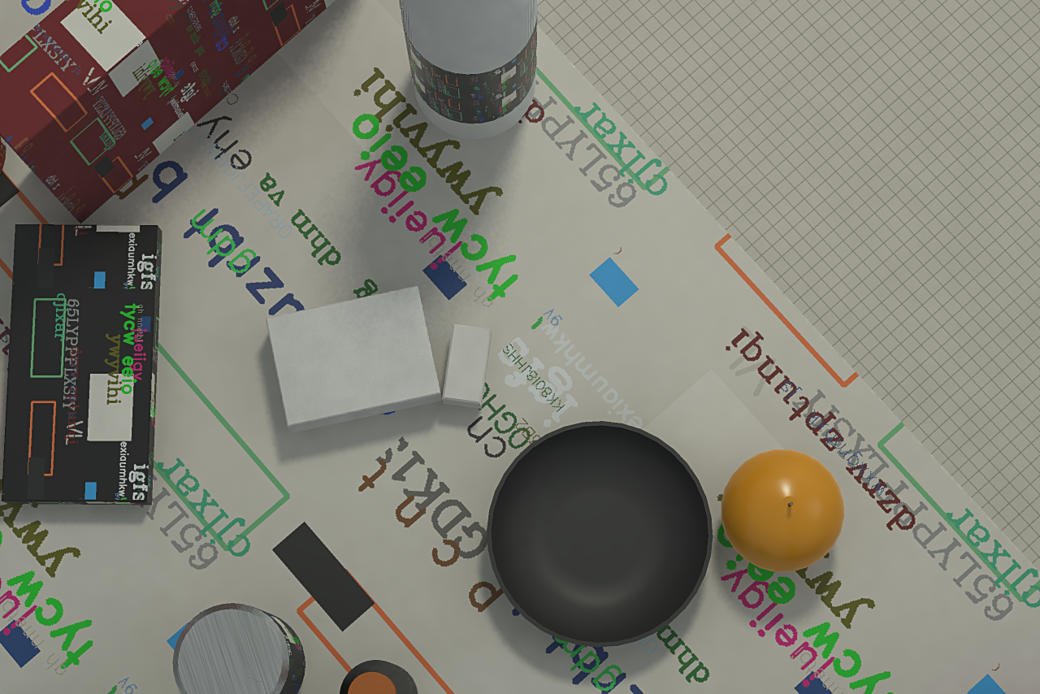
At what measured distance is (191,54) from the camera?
1.390 metres

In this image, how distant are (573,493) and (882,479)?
215 millimetres

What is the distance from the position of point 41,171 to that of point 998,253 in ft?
4.024

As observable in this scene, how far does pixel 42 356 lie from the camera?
145.4 cm

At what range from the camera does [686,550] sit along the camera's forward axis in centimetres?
143.6

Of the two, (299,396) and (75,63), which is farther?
(299,396)

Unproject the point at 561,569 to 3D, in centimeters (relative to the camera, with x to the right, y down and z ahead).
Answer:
(2.8, 15.3, 144.6)

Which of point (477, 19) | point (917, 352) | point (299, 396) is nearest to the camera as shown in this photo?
point (477, 19)

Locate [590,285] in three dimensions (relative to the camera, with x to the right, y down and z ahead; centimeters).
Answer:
(5.0, -4.3, 148.4)

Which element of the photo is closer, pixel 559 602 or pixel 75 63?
pixel 75 63

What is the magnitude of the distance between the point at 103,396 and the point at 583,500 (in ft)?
1.112

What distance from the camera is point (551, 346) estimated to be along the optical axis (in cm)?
147.7

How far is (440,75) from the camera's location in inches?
53.77

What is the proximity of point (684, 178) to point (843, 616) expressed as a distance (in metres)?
0.913

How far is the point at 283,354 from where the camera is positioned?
1.440 m

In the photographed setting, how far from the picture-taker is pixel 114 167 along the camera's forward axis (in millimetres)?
1452

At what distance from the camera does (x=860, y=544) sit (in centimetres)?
145.3
